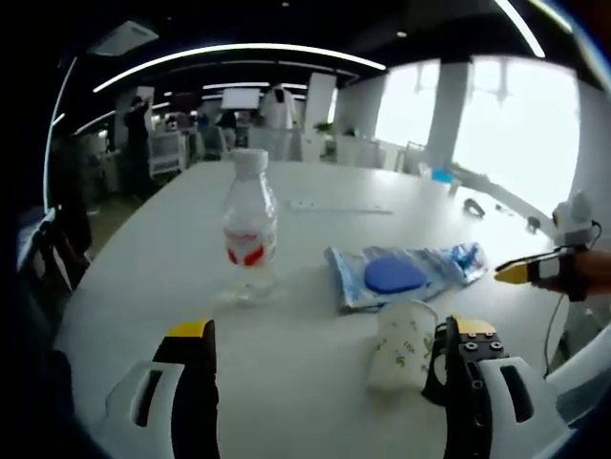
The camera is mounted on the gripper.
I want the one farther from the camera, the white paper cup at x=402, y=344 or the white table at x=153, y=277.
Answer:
white table
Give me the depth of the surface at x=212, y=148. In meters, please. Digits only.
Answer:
2.18
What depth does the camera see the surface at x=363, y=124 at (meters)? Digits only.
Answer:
4.33
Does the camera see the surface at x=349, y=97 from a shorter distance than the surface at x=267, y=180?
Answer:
nope
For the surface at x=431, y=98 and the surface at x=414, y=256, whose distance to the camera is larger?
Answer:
surface at x=431, y=98
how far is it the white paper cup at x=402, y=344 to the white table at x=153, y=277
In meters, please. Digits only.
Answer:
0.34
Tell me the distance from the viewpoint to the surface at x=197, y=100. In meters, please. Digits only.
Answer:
2.26
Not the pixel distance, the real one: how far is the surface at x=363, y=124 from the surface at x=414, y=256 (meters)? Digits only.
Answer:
4.86
